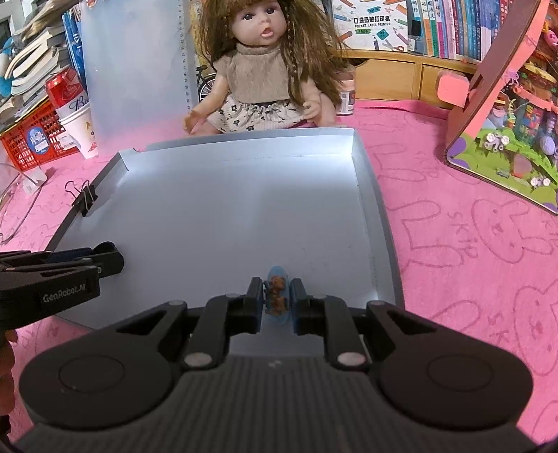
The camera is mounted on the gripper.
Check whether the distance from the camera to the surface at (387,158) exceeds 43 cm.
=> nope
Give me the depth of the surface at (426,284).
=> About 16.7 cm.
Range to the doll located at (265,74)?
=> It's 29.3 cm away.
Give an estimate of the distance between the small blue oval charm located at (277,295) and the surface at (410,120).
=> Estimated: 33.1 cm.
